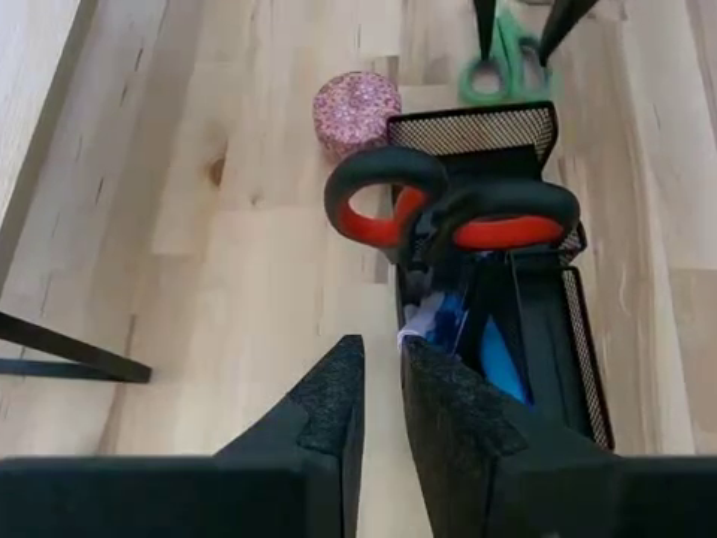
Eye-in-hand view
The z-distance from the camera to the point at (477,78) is 38 centimeters.
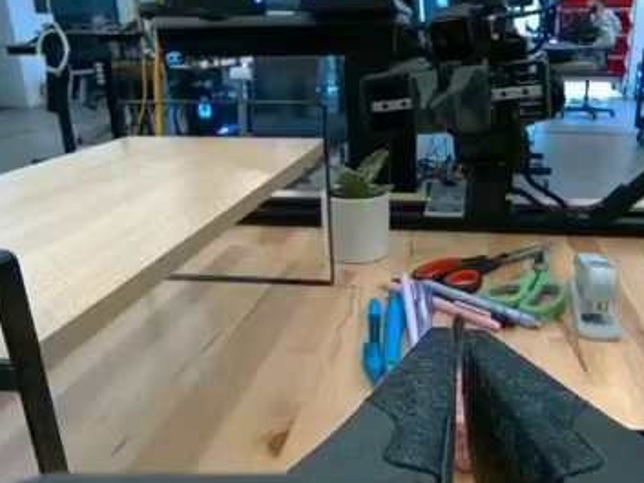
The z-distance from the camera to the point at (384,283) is 60 centimeters.
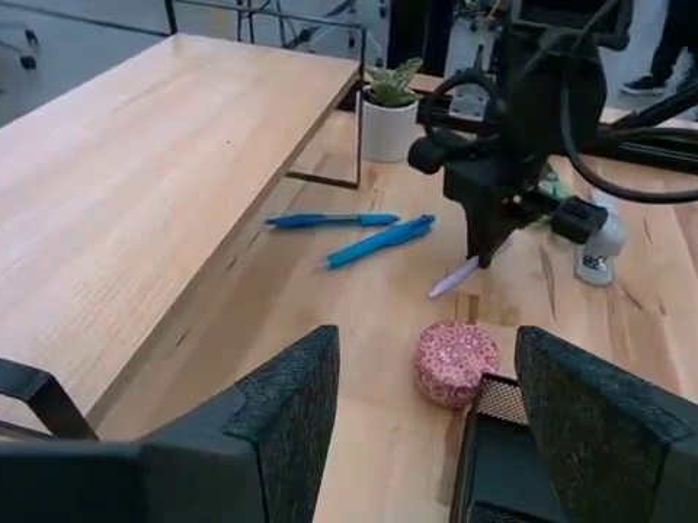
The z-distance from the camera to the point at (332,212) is 53 centimeters.
